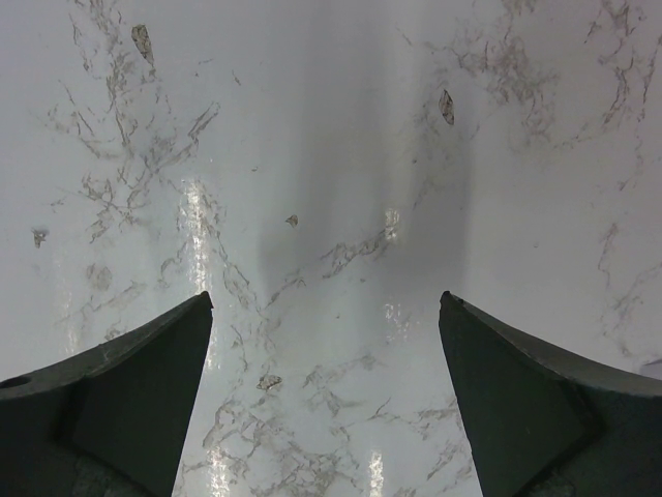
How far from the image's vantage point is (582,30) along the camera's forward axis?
158 mm

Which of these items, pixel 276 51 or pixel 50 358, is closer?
pixel 276 51

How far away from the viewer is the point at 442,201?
17.6 cm

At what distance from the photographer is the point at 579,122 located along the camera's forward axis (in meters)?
0.166

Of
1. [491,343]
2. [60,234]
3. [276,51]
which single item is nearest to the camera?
[491,343]

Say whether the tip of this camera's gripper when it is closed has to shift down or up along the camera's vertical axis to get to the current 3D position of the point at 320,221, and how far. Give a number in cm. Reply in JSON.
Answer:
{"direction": "up", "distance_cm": 3.3}

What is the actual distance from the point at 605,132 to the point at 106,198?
0.218m

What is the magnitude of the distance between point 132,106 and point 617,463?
0.192m

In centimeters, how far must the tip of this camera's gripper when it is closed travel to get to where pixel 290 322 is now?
4.8

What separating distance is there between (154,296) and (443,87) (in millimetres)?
159

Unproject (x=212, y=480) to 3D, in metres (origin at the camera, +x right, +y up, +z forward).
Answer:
(-0.063, -0.124, 0.215)

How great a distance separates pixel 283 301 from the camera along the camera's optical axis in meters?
0.189

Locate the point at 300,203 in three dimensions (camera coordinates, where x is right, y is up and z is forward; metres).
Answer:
(-0.013, 0.020, 0.178)

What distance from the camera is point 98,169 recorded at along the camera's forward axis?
0.583 ft

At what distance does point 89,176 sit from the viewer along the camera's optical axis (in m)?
0.179

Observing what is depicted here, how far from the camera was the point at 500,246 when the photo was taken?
0.179m

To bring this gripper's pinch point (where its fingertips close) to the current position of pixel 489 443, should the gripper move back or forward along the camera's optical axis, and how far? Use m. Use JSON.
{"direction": "back", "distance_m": 0.045}

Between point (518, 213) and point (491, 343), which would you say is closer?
point (491, 343)

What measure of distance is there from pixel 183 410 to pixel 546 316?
0.160 m

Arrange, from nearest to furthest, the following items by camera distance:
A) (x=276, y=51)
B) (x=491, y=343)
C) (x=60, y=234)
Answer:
(x=491, y=343), (x=276, y=51), (x=60, y=234)

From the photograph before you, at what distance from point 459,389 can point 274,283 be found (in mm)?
94

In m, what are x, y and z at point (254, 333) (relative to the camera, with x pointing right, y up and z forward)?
(-0.035, -0.040, 0.194)

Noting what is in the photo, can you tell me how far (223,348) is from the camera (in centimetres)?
19.6

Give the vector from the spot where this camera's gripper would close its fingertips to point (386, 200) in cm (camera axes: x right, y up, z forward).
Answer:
(2.7, 4.2, 2.8)

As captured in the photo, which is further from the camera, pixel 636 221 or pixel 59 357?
pixel 59 357

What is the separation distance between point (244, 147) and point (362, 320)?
3.71 inches

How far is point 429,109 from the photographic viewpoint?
0.167 m
